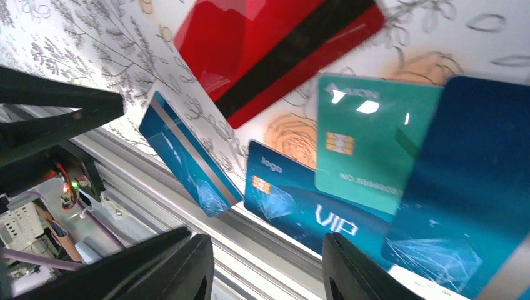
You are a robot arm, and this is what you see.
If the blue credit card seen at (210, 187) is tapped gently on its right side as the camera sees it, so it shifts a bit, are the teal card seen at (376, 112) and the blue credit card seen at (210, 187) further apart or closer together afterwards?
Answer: further apart
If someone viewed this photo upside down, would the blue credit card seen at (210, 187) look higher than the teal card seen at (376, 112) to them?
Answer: yes
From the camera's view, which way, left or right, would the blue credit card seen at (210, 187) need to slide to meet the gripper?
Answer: right
